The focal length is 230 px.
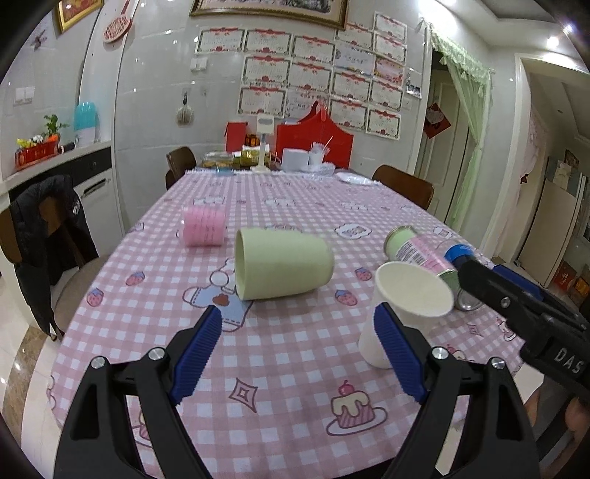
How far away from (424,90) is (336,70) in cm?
72.2

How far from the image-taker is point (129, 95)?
2.793 feet

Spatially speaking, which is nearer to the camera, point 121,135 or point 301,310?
point 301,310

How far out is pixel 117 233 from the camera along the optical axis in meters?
1.182

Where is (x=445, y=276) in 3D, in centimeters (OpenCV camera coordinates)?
(18.5, 3.8, 23.8)

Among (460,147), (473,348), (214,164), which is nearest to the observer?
(473,348)

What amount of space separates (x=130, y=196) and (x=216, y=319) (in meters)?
1.541

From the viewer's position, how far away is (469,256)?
28.4cm

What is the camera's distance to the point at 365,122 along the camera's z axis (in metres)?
1.279

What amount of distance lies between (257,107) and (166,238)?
110.5 centimetres

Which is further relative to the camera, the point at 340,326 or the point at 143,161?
the point at 143,161

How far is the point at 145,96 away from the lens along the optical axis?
2.937 ft

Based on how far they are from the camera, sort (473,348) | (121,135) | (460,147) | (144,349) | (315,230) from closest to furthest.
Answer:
(144,349)
(473,348)
(315,230)
(121,135)
(460,147)

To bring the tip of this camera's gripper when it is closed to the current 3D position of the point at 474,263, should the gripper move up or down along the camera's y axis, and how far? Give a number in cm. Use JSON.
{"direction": "up", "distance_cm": 2.5}

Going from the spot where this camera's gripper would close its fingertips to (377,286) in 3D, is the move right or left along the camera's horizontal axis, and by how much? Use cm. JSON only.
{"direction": "right", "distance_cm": 6.2}

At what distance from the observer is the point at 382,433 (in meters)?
0.127

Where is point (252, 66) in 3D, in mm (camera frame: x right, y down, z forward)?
(-256, -1024, 978)

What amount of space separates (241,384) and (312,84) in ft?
4.712

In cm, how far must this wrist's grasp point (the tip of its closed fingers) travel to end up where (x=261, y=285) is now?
9.3

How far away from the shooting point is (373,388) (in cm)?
16.7

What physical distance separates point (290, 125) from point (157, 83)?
0.866m

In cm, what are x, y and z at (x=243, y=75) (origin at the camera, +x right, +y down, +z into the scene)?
(-30.5, -97.1, 99.5)

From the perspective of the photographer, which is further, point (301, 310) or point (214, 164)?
point (214, 164)

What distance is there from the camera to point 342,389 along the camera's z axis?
0.166m

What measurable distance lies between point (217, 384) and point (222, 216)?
0.769ft

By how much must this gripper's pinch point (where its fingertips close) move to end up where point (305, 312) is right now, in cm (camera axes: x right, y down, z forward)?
(1.0, 3.9, 11.7)

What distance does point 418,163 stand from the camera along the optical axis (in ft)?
6.985
